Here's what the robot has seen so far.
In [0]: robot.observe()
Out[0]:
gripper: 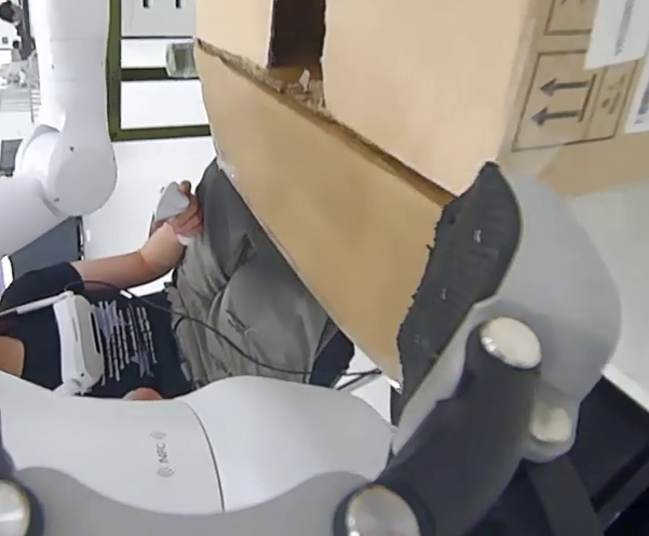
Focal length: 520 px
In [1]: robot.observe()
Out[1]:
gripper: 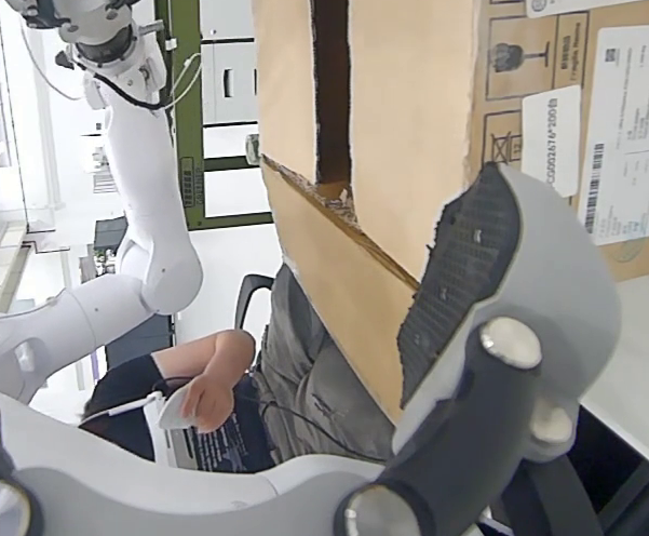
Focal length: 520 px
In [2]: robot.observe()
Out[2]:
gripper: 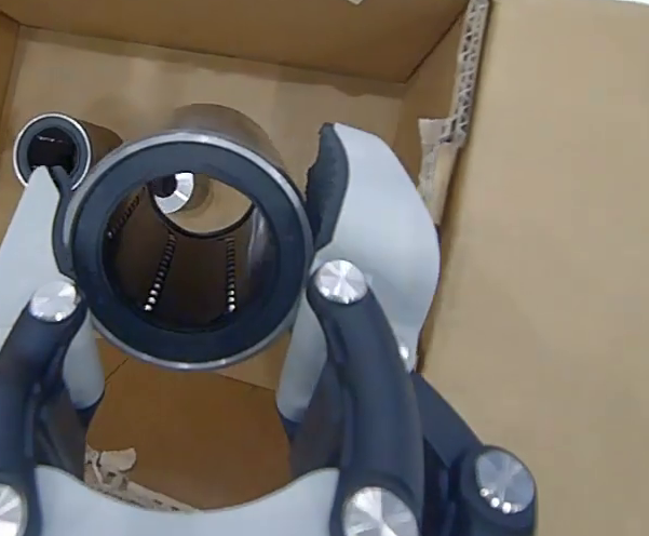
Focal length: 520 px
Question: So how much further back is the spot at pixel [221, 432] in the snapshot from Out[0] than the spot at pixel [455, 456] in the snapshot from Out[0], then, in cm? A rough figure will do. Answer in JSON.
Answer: {"answer_cm": 36}

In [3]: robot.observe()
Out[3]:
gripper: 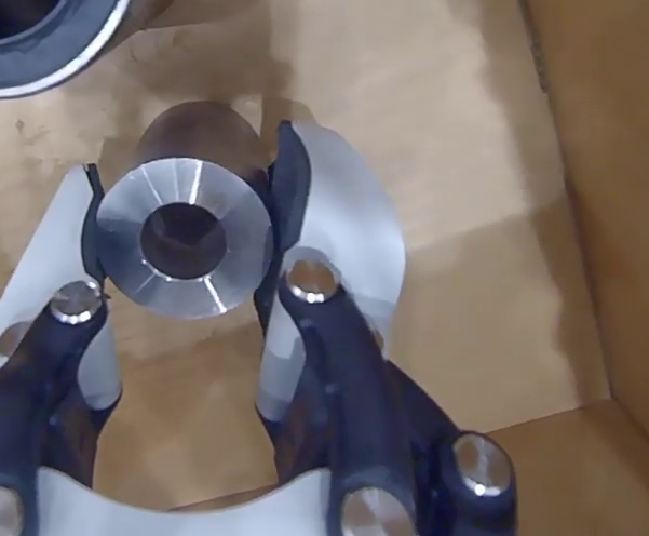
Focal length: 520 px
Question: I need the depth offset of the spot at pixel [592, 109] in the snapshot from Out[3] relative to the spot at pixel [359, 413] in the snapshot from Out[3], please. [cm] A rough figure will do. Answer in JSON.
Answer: {"answer_cm": 5}

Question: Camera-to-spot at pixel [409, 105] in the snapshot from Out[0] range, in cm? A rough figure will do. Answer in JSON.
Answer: {"answer_cm": 20}

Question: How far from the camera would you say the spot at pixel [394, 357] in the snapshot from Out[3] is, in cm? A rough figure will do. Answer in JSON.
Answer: {"answer_cm": 19}

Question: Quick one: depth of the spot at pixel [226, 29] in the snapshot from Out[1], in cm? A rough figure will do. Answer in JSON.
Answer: {"answer_cm": 190}

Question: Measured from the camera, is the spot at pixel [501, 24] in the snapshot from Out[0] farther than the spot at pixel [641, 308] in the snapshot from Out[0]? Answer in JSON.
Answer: {"answer": false}

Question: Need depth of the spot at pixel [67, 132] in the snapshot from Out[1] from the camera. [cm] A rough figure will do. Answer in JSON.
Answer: {"answer_cm": 632}

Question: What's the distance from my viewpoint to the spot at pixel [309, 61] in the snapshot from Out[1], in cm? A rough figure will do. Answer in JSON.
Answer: {"answer_cm": 36}

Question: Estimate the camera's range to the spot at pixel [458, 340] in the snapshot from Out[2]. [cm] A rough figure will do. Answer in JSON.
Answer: {"answer_cm": 21}

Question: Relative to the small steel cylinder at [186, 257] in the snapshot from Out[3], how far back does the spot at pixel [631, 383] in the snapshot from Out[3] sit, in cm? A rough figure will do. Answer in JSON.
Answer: {"answer_cm": 8}

